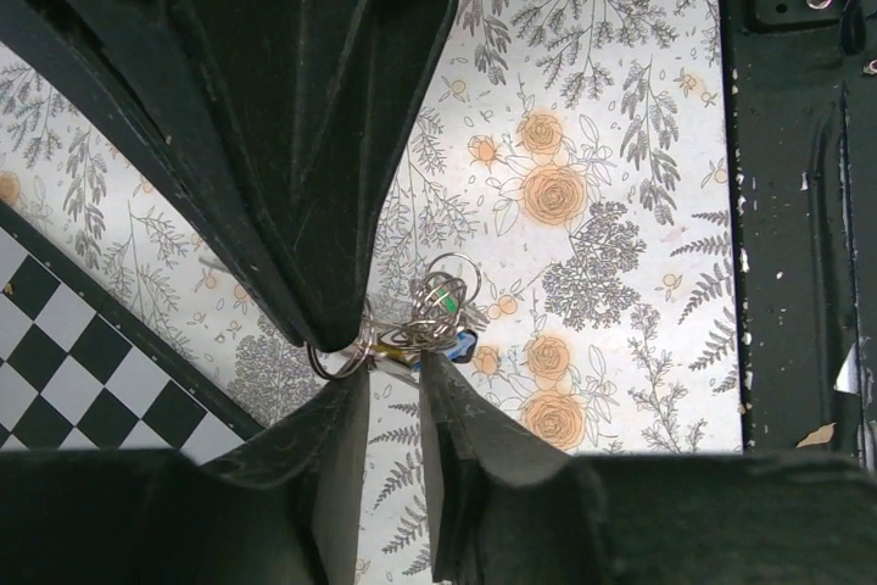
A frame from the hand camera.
Can you see if the black-and-white checkerboard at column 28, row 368 is left of the fingertips?
Answer:
Yes.
find the forward offset of the black-and-white checkerboard from the fingertips along the tool axis
Give it in centimeters.
Answer:
11.7 centimeters.
